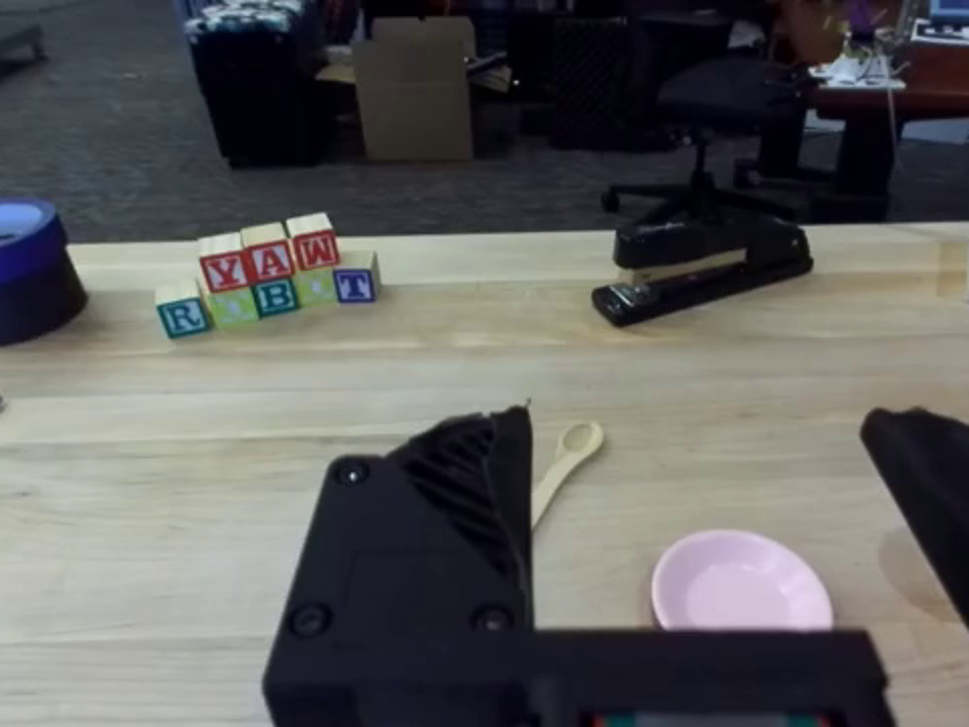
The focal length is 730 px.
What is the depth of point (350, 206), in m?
2.86
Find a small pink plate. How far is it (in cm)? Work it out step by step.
Location: (741, 588)
Endpoints: (651, 579), (818, 579)
Apparent size = 818 − 651 = 167 px
Physical size ≈ 7.7 cm
Depth = focal length × physical size / apparent size = 730 × 7.7 / 167 = 33.7 cm
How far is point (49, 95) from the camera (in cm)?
413.7
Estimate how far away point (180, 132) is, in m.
3.59
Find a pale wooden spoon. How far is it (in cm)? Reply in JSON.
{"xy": [566, 469], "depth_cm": 41.4}
